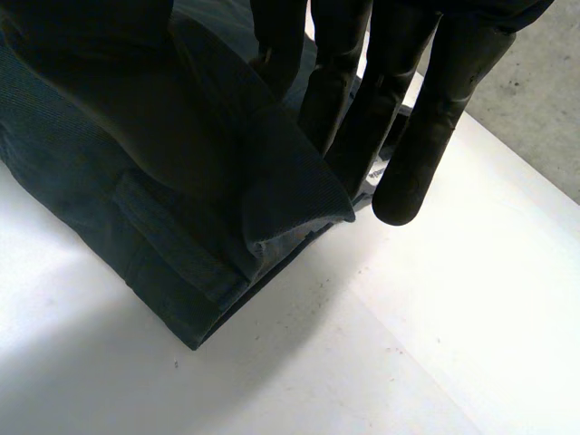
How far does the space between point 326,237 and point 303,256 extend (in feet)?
0.090

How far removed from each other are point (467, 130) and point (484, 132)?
6.2cm

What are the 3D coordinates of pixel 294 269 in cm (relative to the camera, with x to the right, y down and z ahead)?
(0.4, 3.0, 19.4)

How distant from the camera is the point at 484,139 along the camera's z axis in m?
0.562

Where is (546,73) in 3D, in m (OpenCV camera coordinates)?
(0.396, -0.215, 0.540)

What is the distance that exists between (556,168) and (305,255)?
56.6 cm

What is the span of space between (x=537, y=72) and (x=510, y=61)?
43mm

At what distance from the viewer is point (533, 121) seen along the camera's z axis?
1.864 feet

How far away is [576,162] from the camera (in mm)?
550

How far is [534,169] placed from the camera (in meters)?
0.580

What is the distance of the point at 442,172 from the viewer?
0.390 m

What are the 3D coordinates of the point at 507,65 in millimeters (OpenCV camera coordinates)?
(353, -238, 566)

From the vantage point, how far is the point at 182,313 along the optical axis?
0.454 ft

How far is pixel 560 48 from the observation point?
52.1 cm

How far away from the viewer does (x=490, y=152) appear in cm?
52.9

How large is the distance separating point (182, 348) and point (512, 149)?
0.640m

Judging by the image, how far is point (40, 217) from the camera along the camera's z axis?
0.495ft
